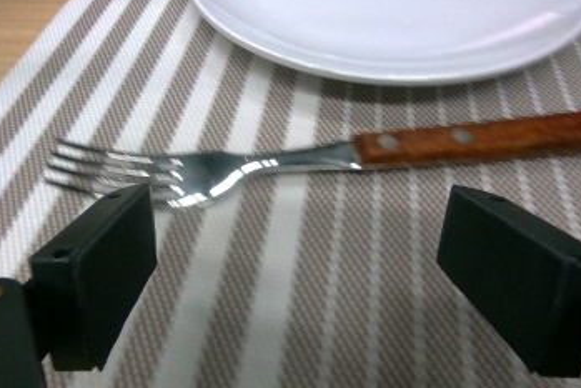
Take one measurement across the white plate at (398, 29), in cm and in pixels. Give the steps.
Actual size ≈ 14.0 cm
Edges: (225, 36), (578, 36)
Apparent size = 578 − 225 = 353 px
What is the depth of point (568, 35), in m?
0.141
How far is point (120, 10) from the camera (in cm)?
20.0
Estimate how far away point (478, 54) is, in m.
0.142
